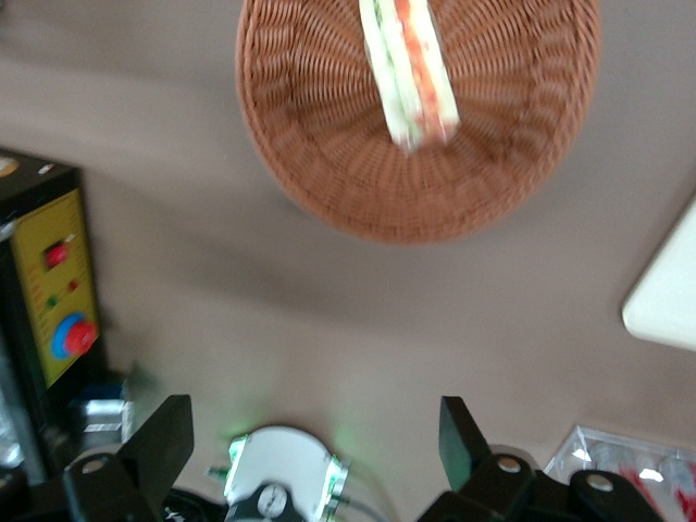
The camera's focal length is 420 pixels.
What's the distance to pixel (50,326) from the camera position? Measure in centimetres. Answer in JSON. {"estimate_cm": 49}
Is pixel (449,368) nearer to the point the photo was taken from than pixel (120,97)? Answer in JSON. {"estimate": false}
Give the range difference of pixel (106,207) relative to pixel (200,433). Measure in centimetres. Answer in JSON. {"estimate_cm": -20}
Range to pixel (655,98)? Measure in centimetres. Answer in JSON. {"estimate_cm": 38}
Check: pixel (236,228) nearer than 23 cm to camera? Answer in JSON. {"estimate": false}
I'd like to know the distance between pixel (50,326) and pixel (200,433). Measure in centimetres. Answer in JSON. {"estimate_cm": 32}
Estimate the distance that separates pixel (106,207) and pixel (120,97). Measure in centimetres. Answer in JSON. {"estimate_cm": 14}
